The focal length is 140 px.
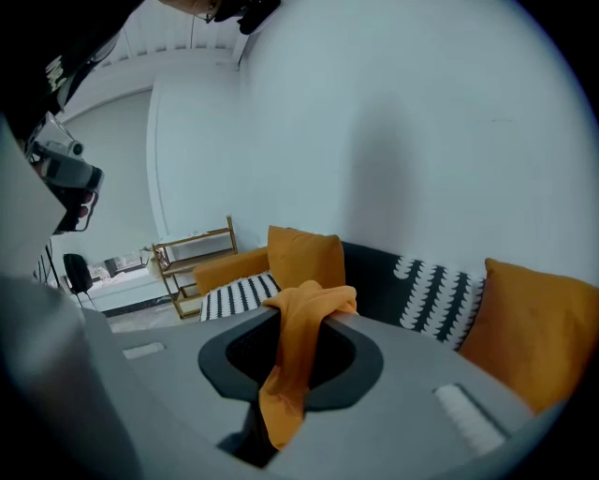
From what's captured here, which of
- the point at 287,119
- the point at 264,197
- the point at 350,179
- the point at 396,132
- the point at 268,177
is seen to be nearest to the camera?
the point at 396,132

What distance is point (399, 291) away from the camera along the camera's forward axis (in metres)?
0.33

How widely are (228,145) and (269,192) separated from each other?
0.75m

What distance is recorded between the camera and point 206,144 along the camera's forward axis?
1070 mm

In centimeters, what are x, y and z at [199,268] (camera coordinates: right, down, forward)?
(-60.3, 18.4, 73.8)

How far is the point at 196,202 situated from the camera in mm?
1143

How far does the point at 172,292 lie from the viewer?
3.492ft

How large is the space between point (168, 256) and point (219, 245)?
1.688 feet

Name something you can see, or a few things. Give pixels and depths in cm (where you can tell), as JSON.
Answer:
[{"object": "cloth", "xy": [298, 342]}, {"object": "striped seat", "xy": [238, 294], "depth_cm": 70.7}]

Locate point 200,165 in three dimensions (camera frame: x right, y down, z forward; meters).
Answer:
(-0.943, -0.689, 1.095)

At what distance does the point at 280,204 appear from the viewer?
0.96 meters

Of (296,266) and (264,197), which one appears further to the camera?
(264,197)

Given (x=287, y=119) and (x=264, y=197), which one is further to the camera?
(x=264, y=197)

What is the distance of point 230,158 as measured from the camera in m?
1.22

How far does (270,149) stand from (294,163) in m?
0.33

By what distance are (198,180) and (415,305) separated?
166.6 centimetres

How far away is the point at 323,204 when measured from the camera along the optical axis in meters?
0.63

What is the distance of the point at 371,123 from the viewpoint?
1.115ft
